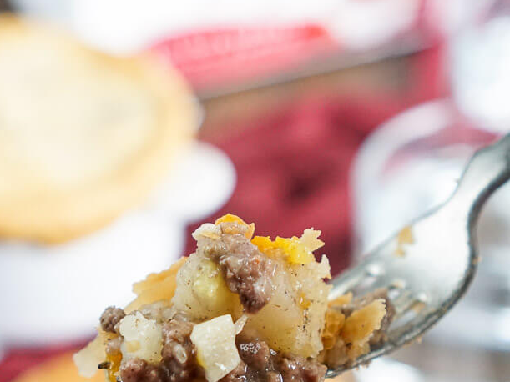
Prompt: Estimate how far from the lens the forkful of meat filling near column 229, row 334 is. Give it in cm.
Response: approx. 22.8 centimetres

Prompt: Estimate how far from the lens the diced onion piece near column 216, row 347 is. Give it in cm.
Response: approx. 22.7 centimetres

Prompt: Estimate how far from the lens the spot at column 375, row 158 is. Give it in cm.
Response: approx. 44.2 centimetres

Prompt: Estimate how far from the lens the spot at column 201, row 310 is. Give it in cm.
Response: approx. 23.3 centimetres

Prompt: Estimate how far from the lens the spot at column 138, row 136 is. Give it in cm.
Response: approx. 43.9 centimetres

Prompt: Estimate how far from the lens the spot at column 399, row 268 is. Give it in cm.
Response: approx. 27.1 centimetres

